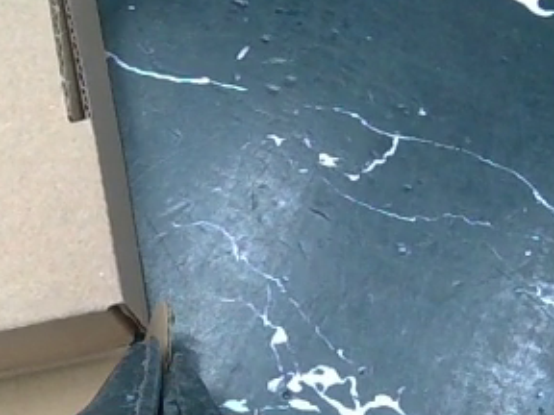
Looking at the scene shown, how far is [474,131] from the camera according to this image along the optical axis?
189mm

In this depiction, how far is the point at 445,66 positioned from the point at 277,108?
4.2cm

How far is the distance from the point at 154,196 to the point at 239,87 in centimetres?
3.5

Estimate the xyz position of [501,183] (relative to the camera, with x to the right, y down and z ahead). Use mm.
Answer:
(51, -5, 184)

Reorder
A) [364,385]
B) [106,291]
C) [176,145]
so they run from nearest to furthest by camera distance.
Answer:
[106,291] → [364,385] → [176,145]

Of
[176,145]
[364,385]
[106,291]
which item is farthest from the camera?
[176,145]

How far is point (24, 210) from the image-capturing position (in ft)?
0.477

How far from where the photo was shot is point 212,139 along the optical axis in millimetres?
188

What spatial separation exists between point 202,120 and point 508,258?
7.9cm

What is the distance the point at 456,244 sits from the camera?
17.8 centimetres

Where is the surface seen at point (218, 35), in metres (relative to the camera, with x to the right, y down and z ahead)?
(-0.016, -0.044, 0.198)

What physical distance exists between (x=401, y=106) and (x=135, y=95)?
0.066 m

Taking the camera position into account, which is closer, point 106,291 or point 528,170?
point 106,291

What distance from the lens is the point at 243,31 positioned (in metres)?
0.199

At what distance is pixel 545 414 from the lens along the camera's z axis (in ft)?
0.541

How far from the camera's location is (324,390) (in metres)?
0.166

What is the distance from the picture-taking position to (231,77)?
194mm

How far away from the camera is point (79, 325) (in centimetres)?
14.3

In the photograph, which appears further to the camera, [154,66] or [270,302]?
[154,66]

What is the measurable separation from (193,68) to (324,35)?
34 millimetres

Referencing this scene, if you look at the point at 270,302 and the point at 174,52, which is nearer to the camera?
the point at 270,302

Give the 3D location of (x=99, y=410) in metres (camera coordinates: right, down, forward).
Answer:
(-0.026, 0.029, 0.105)

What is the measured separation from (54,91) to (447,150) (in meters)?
0.092
